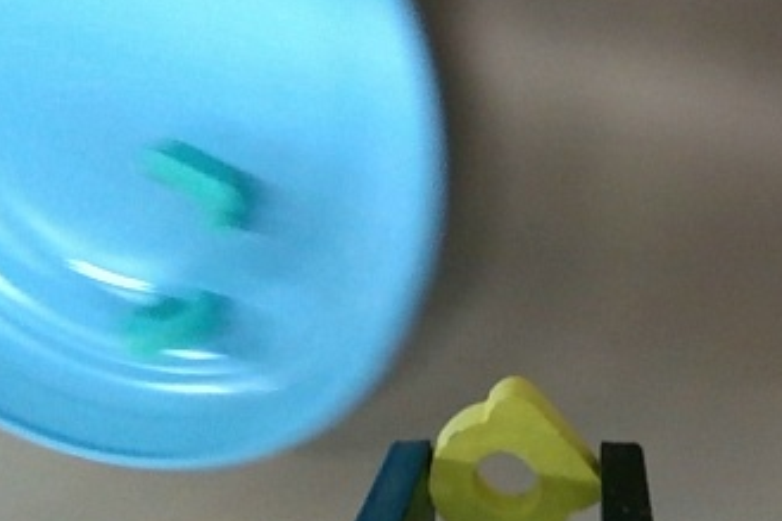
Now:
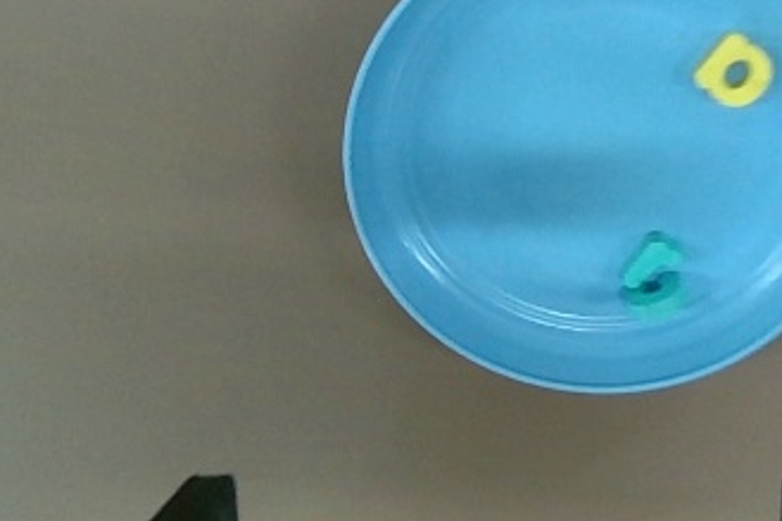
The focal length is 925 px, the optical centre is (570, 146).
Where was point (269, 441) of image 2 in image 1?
out of view
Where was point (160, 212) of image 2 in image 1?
out of view
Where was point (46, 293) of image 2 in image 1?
out of view
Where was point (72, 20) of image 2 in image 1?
out of view
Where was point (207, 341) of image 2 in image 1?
out of view
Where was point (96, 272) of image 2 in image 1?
out of view
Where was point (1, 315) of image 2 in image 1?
out of view
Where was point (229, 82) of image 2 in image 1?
out of view
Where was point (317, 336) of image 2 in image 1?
out of view
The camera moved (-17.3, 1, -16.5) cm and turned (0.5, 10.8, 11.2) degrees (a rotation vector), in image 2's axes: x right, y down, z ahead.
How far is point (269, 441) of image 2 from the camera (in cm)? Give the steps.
Match in image 1: out of view, so can't triangulate
Estimated depth ≈ 42.1 cm
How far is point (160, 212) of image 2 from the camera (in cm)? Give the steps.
Match in image 1: out of view, so can't triangulate
Estimated depth ≈ 37.7 cm
